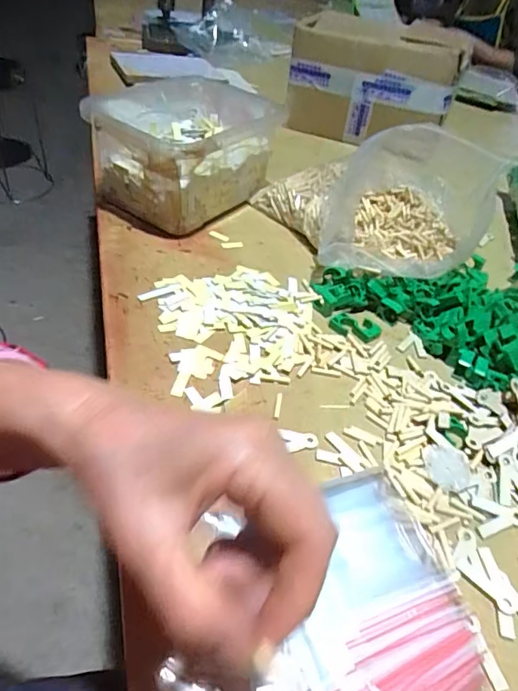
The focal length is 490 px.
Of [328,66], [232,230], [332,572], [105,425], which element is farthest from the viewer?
[328,66]

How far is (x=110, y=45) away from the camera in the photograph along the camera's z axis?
1.19 meters

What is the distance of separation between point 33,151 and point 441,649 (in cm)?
223.5

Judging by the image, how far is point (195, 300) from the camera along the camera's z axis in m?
0.52

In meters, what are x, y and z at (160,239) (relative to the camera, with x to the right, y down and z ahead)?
(-0.123, -0.133, 0.612)

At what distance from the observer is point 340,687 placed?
0.919ft

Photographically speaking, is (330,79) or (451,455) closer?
(451,455)

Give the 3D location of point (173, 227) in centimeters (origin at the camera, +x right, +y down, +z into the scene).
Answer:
(-10.8, -14.9, 61.6)

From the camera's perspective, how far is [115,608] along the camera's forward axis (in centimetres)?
29.8

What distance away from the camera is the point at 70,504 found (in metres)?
1.12

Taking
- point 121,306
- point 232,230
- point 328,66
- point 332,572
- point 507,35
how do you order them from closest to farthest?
1. point 332,572
2. point 121,306
3. point 232,230
4. point 328,66
5. point 507,35

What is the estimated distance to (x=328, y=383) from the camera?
1.545 feet

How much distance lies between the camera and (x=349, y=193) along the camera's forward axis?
57.7 cm

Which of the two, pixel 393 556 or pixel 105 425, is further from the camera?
pixel 393 556

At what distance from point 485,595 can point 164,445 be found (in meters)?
0.28

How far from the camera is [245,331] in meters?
0.51

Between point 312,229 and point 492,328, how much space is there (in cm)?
25.1

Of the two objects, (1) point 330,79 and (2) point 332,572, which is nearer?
(2) point 332,572

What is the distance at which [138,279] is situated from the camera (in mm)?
550

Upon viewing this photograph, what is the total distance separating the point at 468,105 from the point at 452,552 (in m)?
1.22

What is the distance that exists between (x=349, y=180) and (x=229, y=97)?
318mm

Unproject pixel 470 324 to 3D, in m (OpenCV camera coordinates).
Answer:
(0.219, -0.022, 0.502)

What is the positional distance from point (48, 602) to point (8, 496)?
272 millimetres
